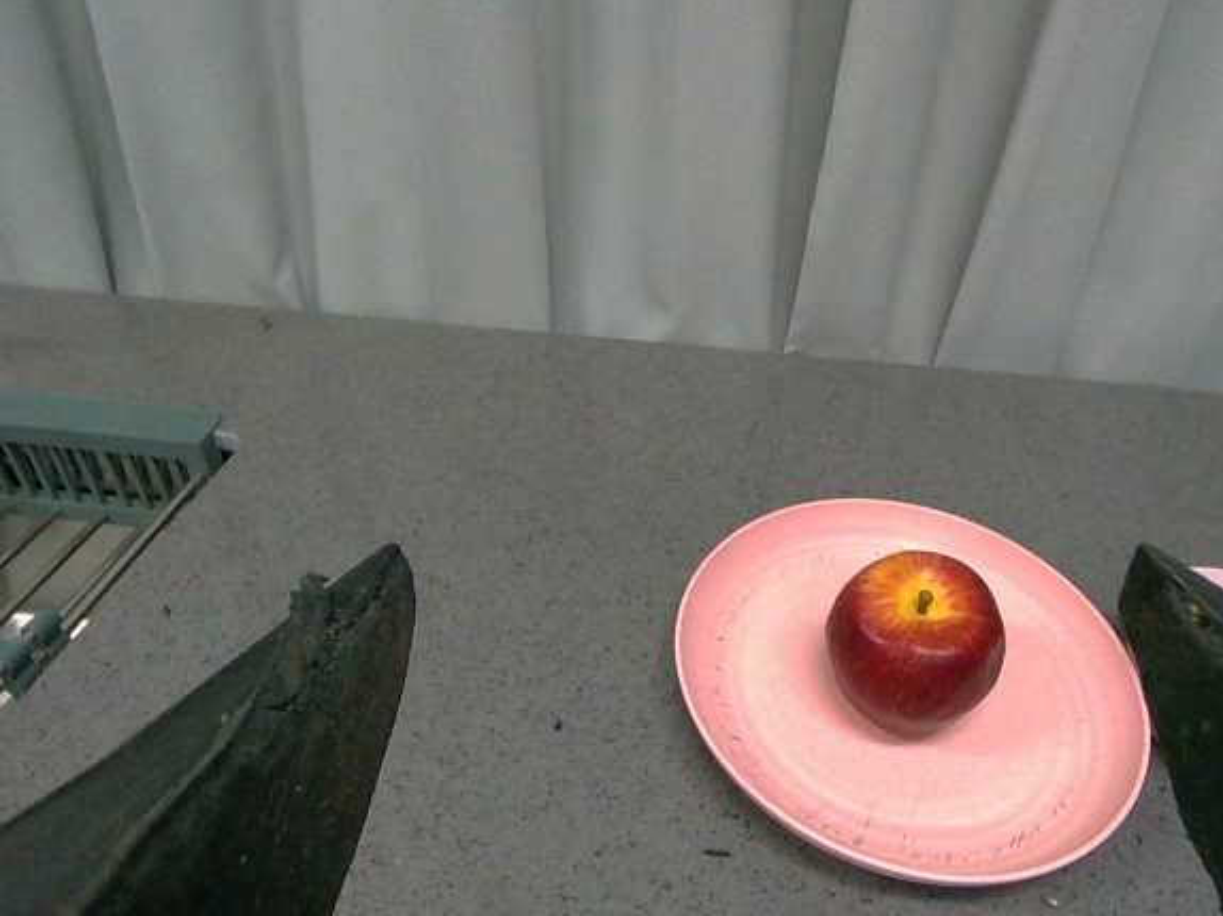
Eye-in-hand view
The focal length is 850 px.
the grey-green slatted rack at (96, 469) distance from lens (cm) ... 62
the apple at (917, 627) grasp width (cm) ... 8
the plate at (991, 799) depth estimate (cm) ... 38
